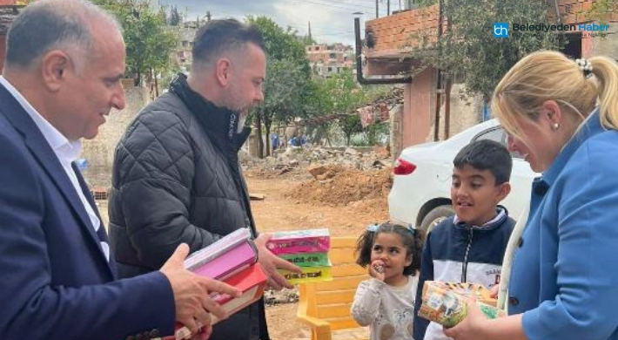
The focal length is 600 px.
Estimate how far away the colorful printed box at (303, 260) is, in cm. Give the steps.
Endpoints: (277, 255), (327, 254)
Physical size ≈ 18.8 cm
Size in pixels = √((327 - 277)² + (255 - 254)²) = 50 px
Depth = focal length · physical size / size in pixels = 600 · 18.8 / 50 = 225.6 cm
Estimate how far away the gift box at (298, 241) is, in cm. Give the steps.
Endpoints: (267, 243), (329, 239)
Physical size ≈ 23.1 cm
Size in pixels = √((329 - 267)² + (243 - 239)²) = 62 px
Depth = focal length · physical size / size in pixels = 600 · 23.1 / 62 = 223.5 cm
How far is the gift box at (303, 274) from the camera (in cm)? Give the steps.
Endpoints: (285, 277), (331, 271)
Physical size ≈ 17.2 cm
Size in pixels = √((331 - 285)² + (277 - 271)²) = 46 px
Depth = focal length · physical size / size in pixels = 600 · 17.2 / 46 = 224.3 cm
